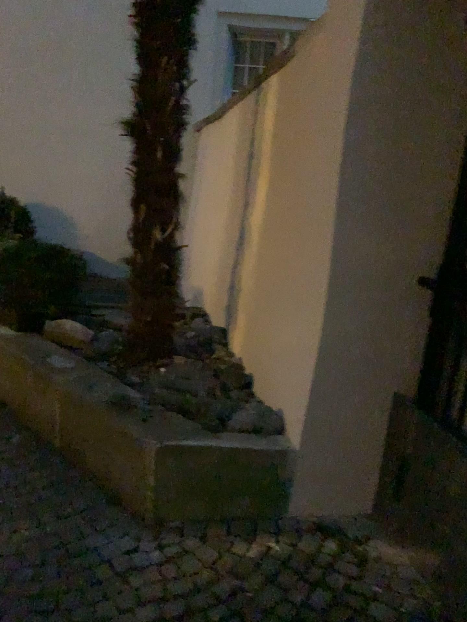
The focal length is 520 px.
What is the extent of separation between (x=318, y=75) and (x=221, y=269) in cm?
244

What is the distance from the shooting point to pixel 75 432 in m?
2.69

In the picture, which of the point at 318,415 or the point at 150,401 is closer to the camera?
the point at 318,415

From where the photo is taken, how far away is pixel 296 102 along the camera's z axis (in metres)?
2.60

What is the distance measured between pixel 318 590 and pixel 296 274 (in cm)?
131

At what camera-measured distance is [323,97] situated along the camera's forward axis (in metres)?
2.12

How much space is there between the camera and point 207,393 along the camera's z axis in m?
2.62

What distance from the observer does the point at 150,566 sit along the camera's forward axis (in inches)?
75.2

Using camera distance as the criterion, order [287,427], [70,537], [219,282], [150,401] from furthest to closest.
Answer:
1. [219,282]
2. [150,401]
3. [287,427]
4. [70,537]

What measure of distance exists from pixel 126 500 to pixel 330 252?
1403 mm

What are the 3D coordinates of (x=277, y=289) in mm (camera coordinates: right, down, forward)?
(235, -79, 2717)

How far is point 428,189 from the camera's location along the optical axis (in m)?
1.92

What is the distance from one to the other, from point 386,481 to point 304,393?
0.50 meters

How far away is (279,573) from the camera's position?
6.15 ft

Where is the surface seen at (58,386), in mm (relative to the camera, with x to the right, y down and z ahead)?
(-931, 439, 2758)

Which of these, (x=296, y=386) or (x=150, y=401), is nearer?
(x=296, y=386)

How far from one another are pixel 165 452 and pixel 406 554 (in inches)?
39.7

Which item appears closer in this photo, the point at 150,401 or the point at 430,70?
the point at 430,70

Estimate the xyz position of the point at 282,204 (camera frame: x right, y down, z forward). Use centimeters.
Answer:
(27, -54, 280)

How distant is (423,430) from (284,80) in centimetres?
202

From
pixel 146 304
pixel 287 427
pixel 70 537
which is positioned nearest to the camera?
pixel 70 537

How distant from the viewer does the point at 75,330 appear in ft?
10.9

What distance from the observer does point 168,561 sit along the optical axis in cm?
193
